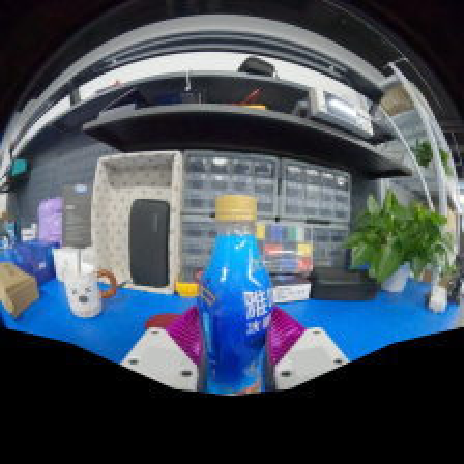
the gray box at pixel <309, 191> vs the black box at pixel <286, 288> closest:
The black box.
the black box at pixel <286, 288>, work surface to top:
2.0 inches.
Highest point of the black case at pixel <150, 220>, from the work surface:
8.5 inches.
